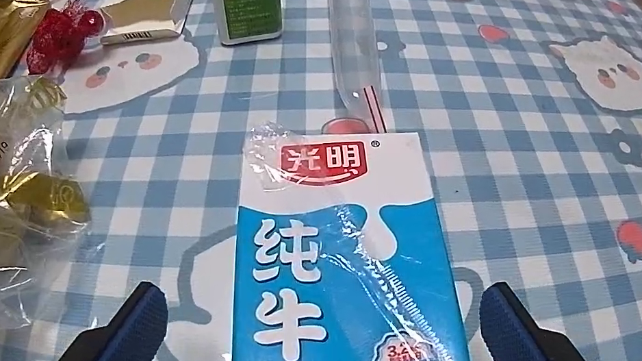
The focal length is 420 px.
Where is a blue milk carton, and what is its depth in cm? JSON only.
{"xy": [349, 358], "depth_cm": 10.2}
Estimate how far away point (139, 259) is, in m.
0.163
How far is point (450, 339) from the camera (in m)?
0.105
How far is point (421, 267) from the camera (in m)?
0.120
